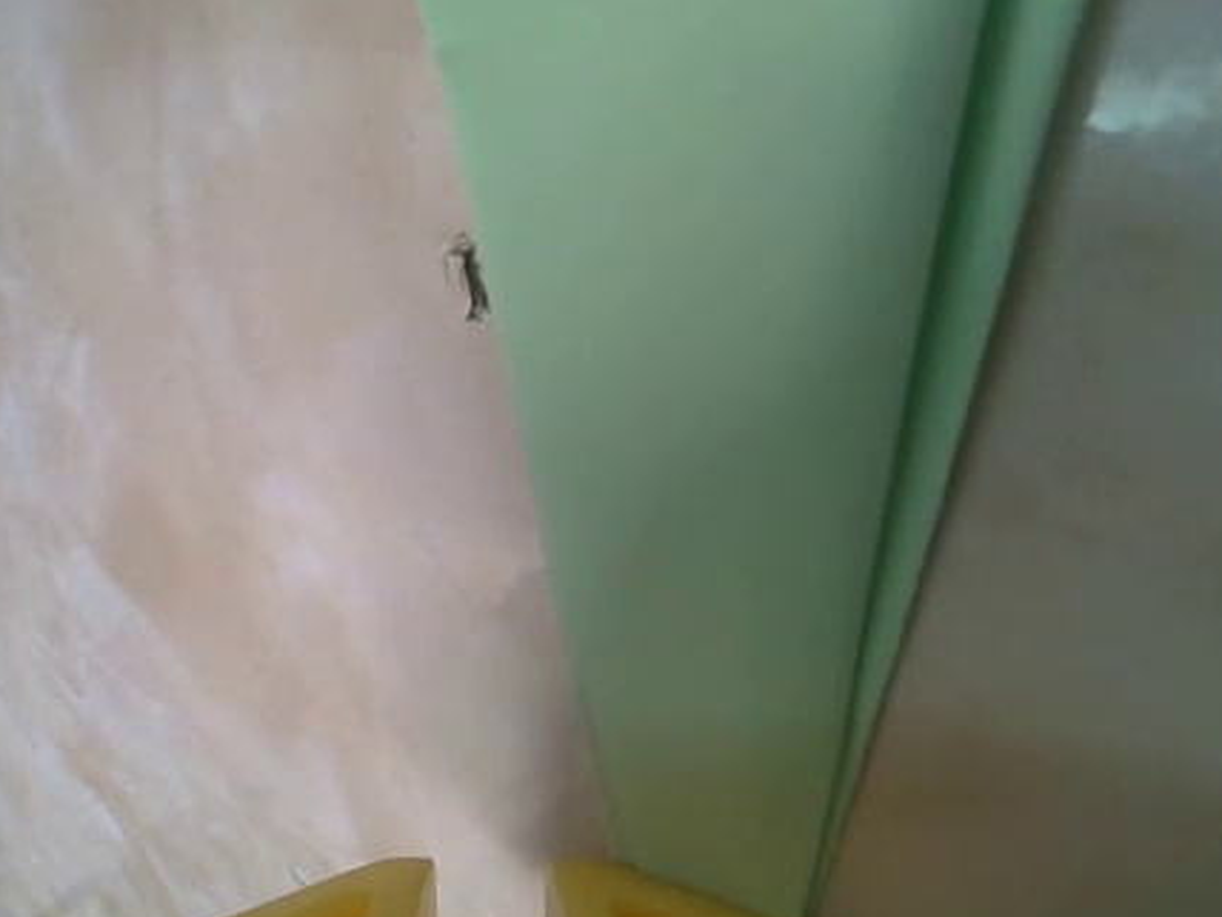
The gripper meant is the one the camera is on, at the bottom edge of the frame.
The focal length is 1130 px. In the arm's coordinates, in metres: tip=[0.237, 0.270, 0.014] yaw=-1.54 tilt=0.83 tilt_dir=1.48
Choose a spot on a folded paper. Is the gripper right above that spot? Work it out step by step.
Folded paper: pixel (775, 275)
Going straight down, the gripper lands at: (547, 878)
Gap right in the picture ~ 0.018 m
Gap up in the picture ~ 0.054 m
Picture right, in the arm's axes = (cos(yaw), sin(yaw)) = (cos(-1.54), sin(-1.54)) = (0.031, -1.000)
Picture up, in the arm's axes = (-sin(yaw), cos(yaw)) = (1.000, 0.031)
Move = gap right * picture right + gap up * picture up = 0.018 * (0.031, -1.000) + 0.054 * (1.000, 0.031) = (0.055, -0.016) m
Target = tip + move = (0.237, 0.270) + (0.055, -0.016) = (0.292, 0.254) m
Distance to move = sqrt(0.055**2 + (-0.016)**2) = 0.057 m
Lined up (within 0.02 m)? 0.057 >= 0.02, so no
